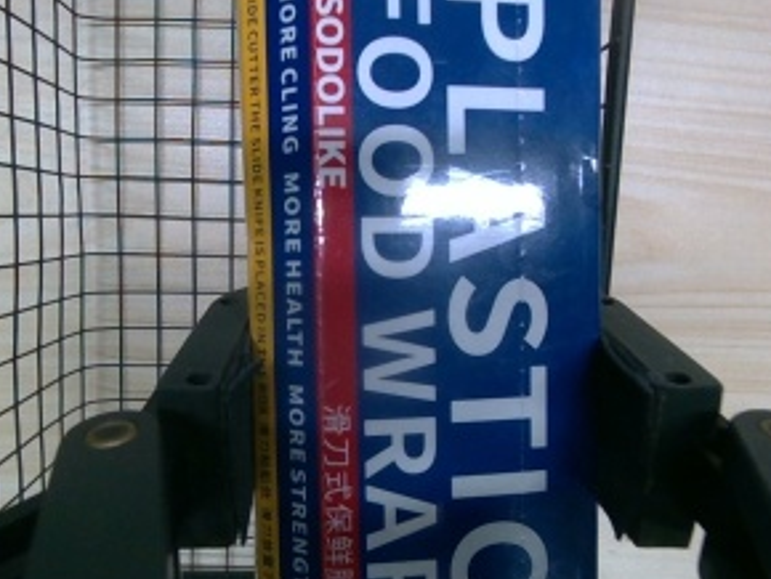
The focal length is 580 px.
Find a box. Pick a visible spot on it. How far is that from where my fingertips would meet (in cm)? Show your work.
Where the fingertips would meet: at (403, 330), depth ≈ 11.4 cm
Box: at (421, 75), depth ≈ 7.6 cm
Forward = object depth − fingertip depth = 7.6 − 11.4 = -3.8 cm
Right of the fingertips ≈ -0.1 cm
Down from the fingertips ≈ -3.6 cm
Total distance = √(forward² + right² + down²) = √((-3.8)² + (-0.1)² + (-3.6)²) = 5.2 cm
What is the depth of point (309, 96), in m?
0.075
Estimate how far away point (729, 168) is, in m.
0.205
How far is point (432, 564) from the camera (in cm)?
7.9
